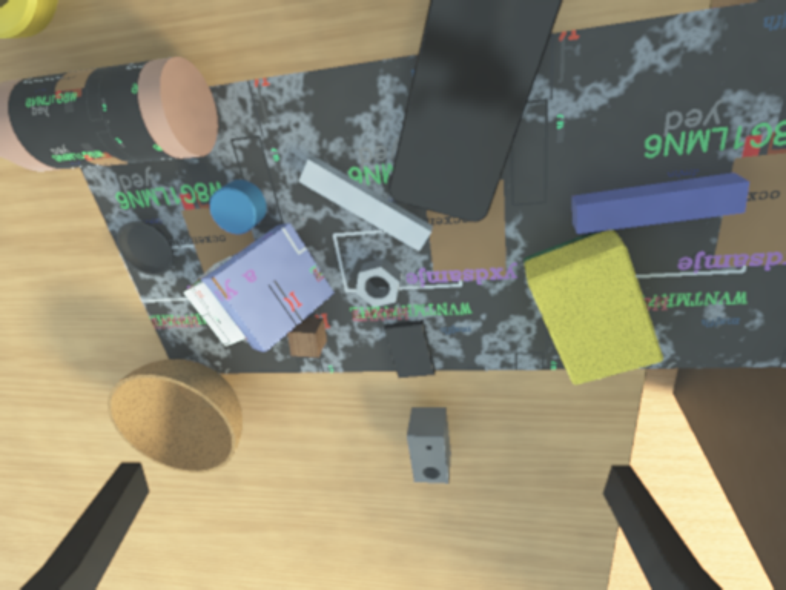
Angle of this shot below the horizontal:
59 deg
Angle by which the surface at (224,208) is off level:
0 deg
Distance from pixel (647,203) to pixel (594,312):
8 cm
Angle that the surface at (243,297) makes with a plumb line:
35 deg
